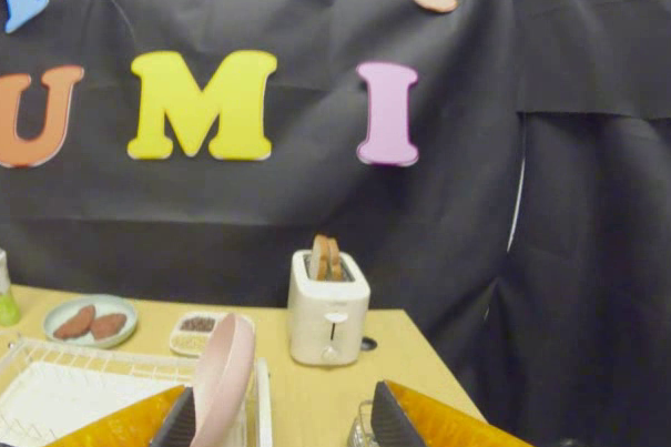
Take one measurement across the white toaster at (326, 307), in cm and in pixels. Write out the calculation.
Real size: about 12.8 cm
Edges: (287, 305), (366, 311)
Size in the image = sqrt((366 - 287)^2 + (311 - 305)^2) = 79 px
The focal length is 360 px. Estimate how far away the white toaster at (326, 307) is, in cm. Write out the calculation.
Depth = focal length * real size / size in the image = 360 * 12.8 / 79 = 58.3 cm
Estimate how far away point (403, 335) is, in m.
0.708
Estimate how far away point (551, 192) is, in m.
0.732
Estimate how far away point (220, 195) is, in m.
0.840
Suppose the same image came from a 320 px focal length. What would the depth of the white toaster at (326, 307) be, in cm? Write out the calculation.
Depth = focal length * real size / size in the image = 320 * 12.8 / 79 = 51.8 cm
